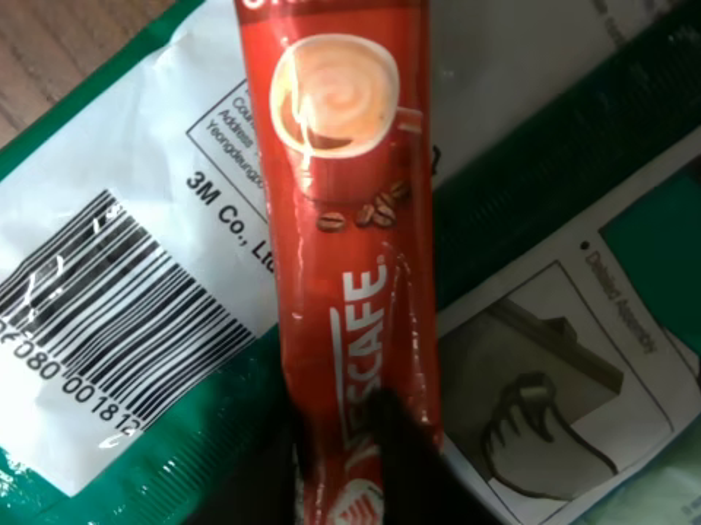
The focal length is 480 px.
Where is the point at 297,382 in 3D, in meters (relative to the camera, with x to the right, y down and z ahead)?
(-0.009, 0.020, 0.078)

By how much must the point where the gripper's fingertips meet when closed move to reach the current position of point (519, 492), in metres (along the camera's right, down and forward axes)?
(0.041, 0.014, 0.008)

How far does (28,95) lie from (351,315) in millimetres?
68

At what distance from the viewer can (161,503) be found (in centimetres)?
8.7

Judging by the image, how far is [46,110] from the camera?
3.13 inches

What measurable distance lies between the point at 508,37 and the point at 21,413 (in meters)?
0.11

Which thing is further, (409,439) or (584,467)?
(584,467)

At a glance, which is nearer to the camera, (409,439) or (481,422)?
(409,439)

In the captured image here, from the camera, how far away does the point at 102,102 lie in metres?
0.07

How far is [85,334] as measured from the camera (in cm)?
7.7

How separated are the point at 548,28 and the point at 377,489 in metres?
0.09

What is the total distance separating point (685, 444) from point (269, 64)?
4.66 inches

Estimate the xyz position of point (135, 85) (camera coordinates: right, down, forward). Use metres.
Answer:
(-0.035, -0.029, 0.074)

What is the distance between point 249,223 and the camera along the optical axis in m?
0.08

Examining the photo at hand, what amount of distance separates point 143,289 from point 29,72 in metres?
0.04

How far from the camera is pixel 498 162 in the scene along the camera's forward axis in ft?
0.28

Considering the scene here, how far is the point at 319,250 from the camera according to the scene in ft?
0.23

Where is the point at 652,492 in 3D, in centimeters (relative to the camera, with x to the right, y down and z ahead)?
(6.7, 5.1, 10.9)

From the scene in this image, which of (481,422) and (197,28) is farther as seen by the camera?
(481,422)

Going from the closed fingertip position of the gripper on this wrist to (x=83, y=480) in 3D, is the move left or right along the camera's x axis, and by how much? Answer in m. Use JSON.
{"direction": "left", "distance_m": 0.043}

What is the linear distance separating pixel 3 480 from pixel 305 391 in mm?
59

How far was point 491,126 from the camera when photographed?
0.278 feet

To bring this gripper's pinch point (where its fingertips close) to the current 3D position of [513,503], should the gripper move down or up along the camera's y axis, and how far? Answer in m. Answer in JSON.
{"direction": "down", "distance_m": 0.017}

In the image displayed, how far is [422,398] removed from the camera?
8.3 centimetres

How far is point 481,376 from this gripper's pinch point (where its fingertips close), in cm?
3.4
